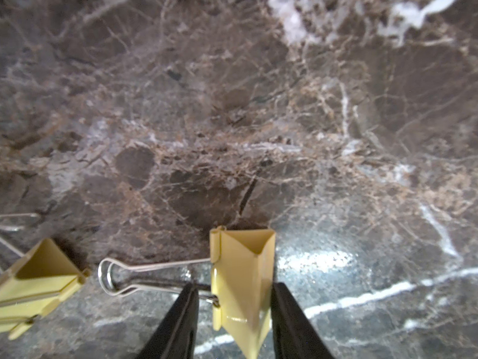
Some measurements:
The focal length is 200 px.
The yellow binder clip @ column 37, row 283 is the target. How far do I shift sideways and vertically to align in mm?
Approximately 81mm to the left and 15mm up.
